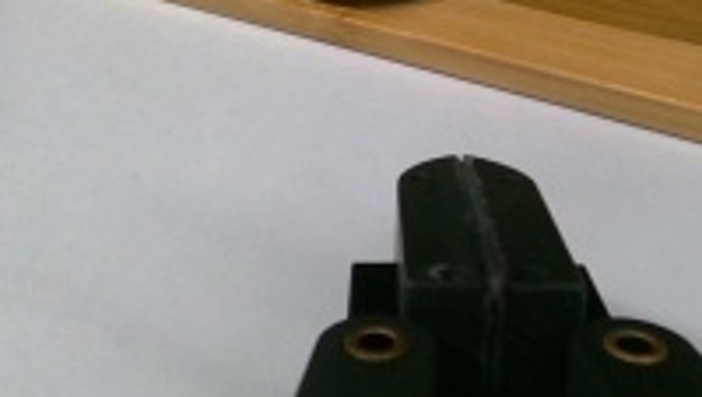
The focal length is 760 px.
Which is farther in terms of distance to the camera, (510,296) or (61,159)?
(61,159)

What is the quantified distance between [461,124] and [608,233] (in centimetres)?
4.3

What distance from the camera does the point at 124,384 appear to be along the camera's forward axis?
15.1 centimetres

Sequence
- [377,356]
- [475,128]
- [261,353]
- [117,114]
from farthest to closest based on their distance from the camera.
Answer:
1. [117,114]
2. [475,128]
3. [261,353]
4. [377,356]

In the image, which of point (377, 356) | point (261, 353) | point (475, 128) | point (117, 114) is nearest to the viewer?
point (377, 356)

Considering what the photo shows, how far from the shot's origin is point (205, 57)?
0.204 meters

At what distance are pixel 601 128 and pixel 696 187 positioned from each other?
24mm

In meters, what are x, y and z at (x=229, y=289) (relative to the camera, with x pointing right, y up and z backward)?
(-0.025, -0.019, -0.160)

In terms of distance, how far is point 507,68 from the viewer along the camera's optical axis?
0.175 metres

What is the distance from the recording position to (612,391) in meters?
0.060

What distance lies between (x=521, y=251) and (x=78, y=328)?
115 mm

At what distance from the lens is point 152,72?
20.4 cm

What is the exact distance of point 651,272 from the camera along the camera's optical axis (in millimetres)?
147

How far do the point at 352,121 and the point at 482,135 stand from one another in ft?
0.103

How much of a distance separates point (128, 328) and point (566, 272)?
11.1 cm

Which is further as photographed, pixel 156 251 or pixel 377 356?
pixel 156 251

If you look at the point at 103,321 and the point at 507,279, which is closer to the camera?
the point at 507,279

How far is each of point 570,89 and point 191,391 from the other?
0.103 meters

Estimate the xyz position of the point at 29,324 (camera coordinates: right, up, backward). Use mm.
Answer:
(-67, -26, -162)

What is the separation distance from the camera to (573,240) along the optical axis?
15.3 cm

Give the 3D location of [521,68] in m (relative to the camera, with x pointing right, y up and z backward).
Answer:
(0.039, 0.030, -0.173)

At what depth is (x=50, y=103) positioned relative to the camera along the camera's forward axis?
7.98 inches

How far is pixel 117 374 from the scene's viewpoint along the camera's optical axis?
6.00 inches
